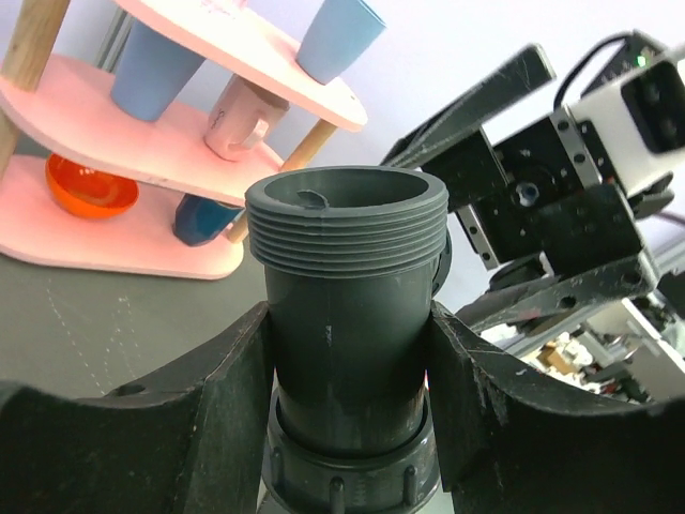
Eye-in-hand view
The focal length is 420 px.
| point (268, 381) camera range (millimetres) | 126 |
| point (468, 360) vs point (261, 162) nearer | point (468, 360) |
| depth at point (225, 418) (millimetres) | 84 |
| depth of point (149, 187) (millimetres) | 704 |
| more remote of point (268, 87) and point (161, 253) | point (161, 253) |
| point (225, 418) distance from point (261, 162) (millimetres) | 625 |
